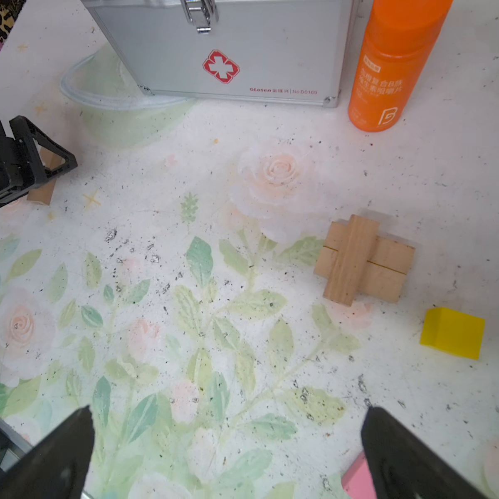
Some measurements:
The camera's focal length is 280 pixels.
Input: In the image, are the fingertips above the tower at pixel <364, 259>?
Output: no
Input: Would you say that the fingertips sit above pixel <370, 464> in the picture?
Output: yes
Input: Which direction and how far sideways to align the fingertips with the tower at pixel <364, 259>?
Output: right by 12.1 cm
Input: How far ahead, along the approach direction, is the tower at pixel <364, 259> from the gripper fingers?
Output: 15.6 cm
